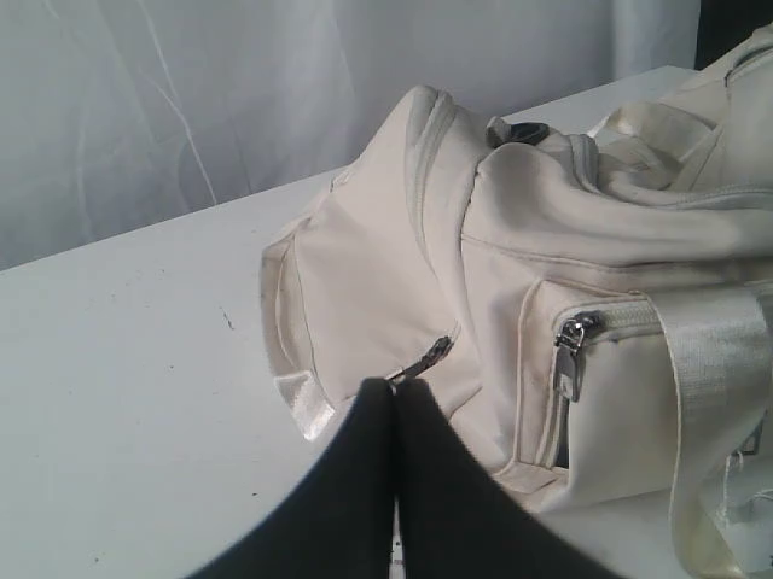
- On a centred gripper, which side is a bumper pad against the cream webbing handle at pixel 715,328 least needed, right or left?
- left
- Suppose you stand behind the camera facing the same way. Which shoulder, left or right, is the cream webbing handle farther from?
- left
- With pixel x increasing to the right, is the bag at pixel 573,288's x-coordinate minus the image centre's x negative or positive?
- positive
